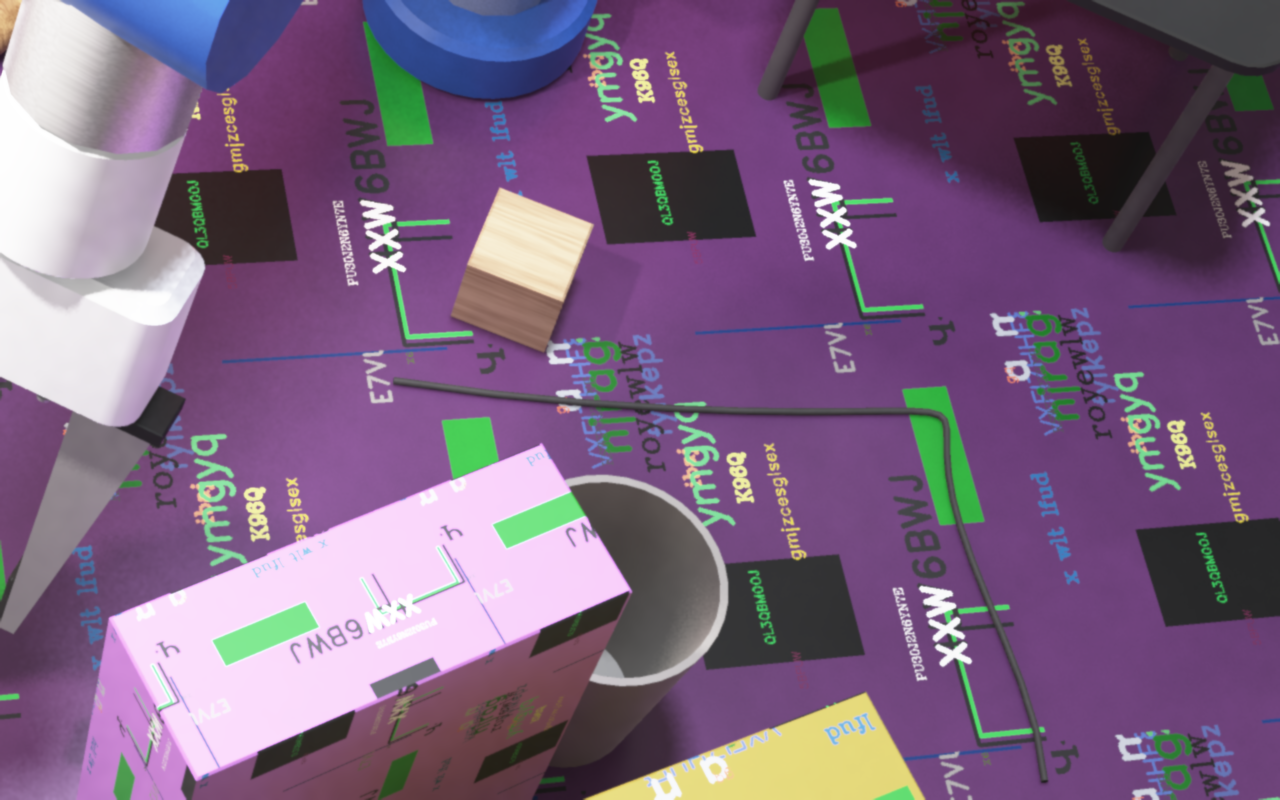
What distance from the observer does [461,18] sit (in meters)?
1.336

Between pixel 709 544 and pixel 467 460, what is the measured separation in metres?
0.150

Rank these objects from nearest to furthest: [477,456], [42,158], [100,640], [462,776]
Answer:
[42,158], [462,776], [100,640], [477,456]

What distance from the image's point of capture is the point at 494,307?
1.285 metres

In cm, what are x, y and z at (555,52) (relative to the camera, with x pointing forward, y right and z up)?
(134.6, -3.6, 14.9)

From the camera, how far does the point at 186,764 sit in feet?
3.097

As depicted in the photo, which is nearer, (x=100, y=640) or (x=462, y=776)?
(x=462, y=776)

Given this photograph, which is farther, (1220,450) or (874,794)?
(1220,450)

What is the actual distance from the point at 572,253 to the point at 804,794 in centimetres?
36.3

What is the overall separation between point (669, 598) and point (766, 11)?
1.141ft

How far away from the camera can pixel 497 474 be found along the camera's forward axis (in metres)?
1.018

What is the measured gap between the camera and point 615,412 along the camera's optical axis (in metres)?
1.294

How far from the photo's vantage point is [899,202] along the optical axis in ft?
4.538

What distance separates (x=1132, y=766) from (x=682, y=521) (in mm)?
233

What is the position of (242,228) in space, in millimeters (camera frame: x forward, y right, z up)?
(1299, -165, 71)

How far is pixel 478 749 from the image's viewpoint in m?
1.062

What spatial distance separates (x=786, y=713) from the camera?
124.1 cm

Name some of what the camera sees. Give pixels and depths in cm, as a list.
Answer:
- block (521, 269): 127.0 cm
